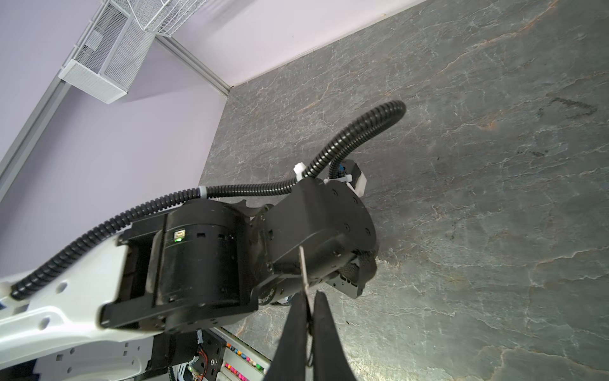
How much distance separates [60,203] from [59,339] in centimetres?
62.2

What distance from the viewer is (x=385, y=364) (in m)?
0.289

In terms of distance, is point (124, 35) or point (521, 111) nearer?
point (521, 111)

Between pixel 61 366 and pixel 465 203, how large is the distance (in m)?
0.526

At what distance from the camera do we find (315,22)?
583 mm

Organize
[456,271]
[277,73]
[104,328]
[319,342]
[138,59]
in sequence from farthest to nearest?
[277,73]
[138,59]
[456,271]
[104,328]
[319,342]

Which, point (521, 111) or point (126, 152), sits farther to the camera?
point (126, 152)

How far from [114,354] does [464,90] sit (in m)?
0.634

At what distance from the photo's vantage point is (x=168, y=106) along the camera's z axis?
73.9 cm

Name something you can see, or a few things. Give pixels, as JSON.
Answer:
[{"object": "thin metal key", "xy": [303, 267]}]

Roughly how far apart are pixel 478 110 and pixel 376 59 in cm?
24.2

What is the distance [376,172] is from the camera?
15.28 inches

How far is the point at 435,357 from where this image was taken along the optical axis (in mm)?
264

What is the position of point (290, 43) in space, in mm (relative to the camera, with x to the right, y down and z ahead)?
(-54, -403, 656)

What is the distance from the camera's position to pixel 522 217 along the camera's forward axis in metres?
0.261

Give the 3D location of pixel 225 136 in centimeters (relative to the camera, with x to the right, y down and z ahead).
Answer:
(-29.0, -15.6, 75.6)

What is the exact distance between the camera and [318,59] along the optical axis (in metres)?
0.595

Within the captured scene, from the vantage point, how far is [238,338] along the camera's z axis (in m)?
0.447
